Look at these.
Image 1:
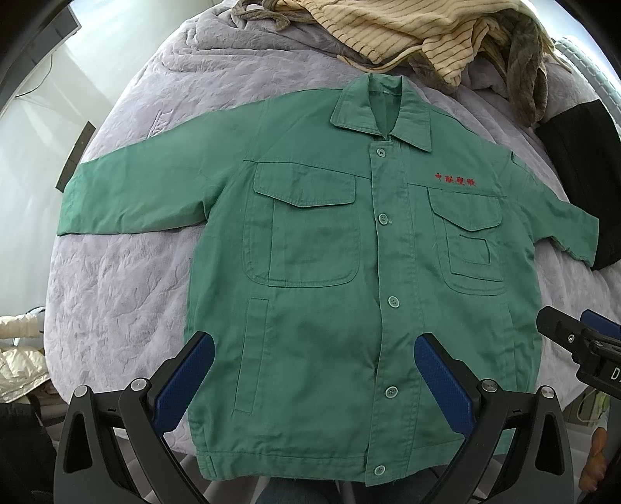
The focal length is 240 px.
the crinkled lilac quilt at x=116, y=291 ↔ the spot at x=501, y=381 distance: 22 inches
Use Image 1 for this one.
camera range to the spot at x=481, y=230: 11 inches
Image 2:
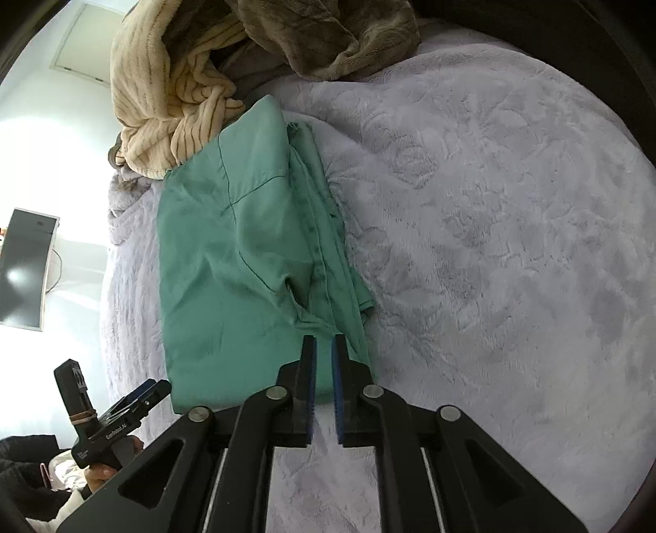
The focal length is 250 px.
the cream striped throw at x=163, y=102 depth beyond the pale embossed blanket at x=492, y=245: 4 inches
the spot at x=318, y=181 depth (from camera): 8 inches
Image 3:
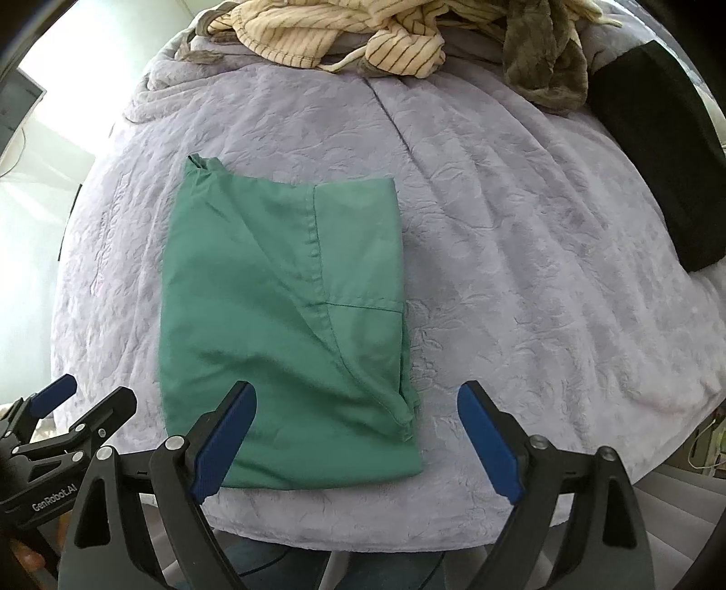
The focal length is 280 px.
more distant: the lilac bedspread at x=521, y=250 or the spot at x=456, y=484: the lilac bedspread at x=521, y=250
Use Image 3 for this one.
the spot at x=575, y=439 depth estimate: 8 inches
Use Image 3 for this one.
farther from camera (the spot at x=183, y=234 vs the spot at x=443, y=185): the spot at x=443, y=185
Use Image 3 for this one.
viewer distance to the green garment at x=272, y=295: 8 inches
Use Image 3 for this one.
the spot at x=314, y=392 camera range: 8 inches
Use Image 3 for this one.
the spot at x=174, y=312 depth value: 8 inches
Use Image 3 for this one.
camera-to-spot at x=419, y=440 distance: 9 inches
